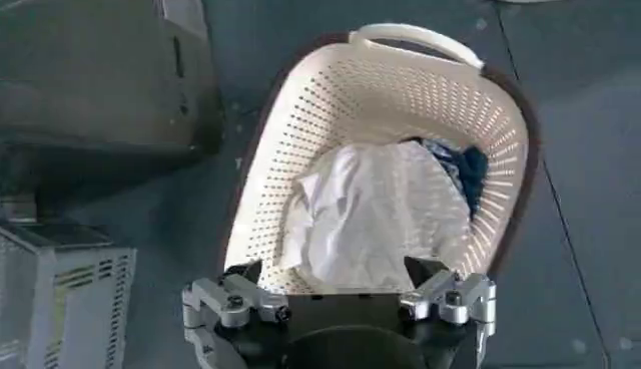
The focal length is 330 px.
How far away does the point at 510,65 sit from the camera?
0.579 metres

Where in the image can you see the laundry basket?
(300, 130)
